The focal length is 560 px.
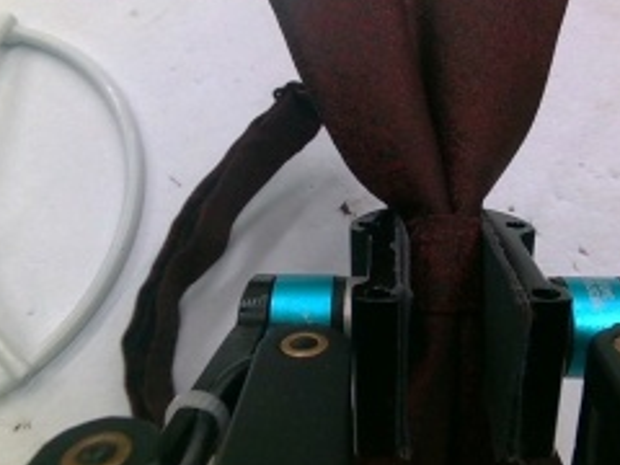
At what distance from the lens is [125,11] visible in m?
0.22

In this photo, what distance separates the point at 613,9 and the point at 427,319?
0.16 metres

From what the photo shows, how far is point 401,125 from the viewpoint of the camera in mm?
86

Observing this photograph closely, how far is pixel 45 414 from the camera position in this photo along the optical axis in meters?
0.17

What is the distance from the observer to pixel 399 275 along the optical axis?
80 mm

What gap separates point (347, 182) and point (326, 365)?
0.12 metres

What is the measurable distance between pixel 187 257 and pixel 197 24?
89mm

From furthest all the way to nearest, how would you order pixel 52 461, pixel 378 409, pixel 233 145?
pixel 233 145, pixel 378 409, pixel 52 461

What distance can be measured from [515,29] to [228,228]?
117 millimetres

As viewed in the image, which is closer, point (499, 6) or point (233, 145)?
point (499, 6)

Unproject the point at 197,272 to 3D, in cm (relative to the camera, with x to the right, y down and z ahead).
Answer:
(-3.4, 1.2, 18.0)

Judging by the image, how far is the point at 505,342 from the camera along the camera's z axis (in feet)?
0.25

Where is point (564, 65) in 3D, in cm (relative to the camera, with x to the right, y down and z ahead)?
(8.8, -5.8, 18.4)

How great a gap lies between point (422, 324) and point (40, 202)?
5.99 inches

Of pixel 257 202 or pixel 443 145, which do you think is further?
pixel 257 202

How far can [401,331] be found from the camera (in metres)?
0.08

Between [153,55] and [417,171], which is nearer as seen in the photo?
[417,171]

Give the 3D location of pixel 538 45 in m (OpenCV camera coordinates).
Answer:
(0.037, -0.030, 0.087)

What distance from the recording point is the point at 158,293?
17.9cm

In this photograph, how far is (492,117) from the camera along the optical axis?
0.09 meters

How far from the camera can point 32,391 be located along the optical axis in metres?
0.18

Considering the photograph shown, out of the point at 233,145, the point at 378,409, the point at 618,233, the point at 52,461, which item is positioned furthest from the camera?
the point at 233,145

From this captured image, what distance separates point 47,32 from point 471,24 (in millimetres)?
183
